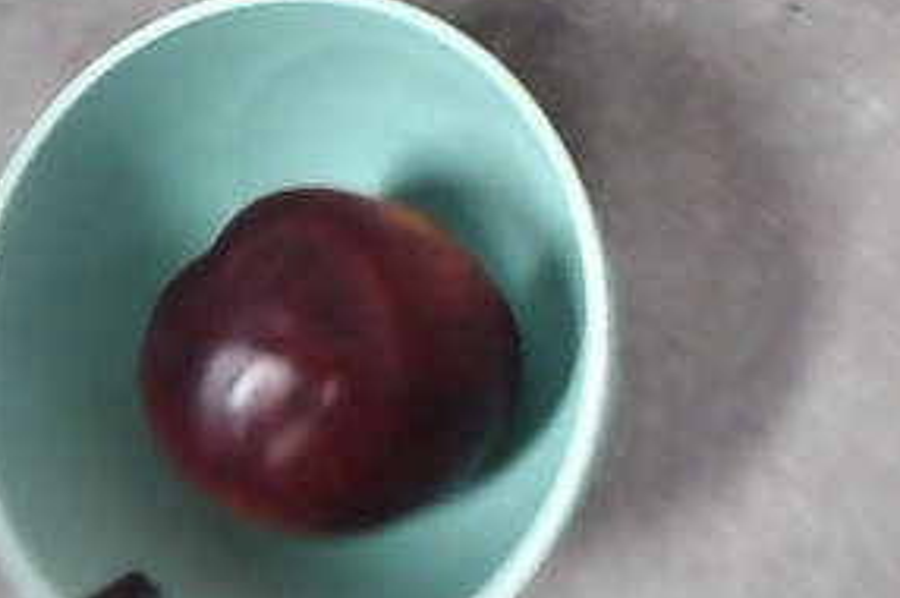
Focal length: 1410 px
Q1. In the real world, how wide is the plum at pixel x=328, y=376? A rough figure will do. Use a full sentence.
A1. The real width of the plum at pixel x=328, y=376 is roughly 2 inches.

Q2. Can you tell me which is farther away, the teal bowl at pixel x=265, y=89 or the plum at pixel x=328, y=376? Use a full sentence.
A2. As for the teal bowl at pixel x=265, y=89 and the plum at pixel x=328, y=376, the farther away is the teal bowl.

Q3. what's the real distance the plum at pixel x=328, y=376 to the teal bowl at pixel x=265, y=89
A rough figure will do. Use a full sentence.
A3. The distance separating the plum at pixel x=328, y=376 and the teal bowl at pixel x=265, y=89 is roughly 3 inches.

